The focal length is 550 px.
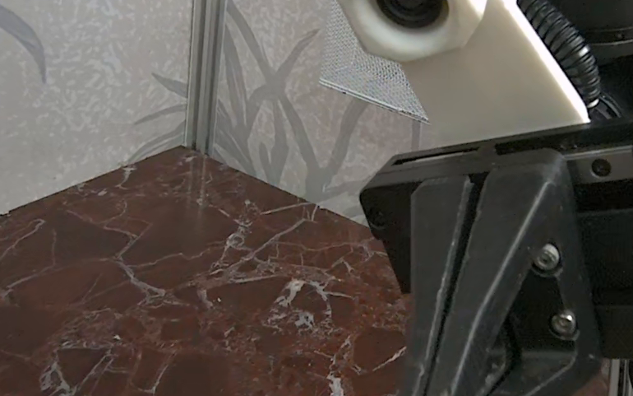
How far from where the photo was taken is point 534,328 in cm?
15.7

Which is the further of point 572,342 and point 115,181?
point 115,181

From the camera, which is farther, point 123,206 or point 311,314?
point 123,206

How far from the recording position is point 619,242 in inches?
6.21

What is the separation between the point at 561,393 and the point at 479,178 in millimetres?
63

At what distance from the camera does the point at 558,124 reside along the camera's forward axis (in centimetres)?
16.2

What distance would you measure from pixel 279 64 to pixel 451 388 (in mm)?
803

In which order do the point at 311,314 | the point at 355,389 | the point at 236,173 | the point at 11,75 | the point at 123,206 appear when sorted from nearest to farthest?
the point at 355,389, the point at 311,314, the point at 11,75, the point at 123,206, the point at 236,173

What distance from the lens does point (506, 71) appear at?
0.150m

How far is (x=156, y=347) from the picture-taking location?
58.5cm

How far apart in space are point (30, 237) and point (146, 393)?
265 mm

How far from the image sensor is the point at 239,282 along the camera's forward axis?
0.681 meters

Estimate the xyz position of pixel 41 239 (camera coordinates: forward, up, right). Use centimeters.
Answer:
(70.7, -3.9, -29.2)

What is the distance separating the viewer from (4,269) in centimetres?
65.8

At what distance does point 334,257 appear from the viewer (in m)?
0.745

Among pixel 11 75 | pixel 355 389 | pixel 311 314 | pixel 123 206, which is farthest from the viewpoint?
pixel 123 206

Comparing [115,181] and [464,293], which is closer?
[464,293]

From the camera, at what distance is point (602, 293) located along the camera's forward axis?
0.163m

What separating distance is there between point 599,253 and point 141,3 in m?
0.782

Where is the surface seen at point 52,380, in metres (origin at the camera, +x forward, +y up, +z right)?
(0.545, -0.142, -0.213)

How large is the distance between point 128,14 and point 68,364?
1.463ft

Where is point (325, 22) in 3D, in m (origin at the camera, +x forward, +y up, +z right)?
(0.817, 0.241, 0.018)

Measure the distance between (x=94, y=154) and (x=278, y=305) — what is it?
1.186 ft
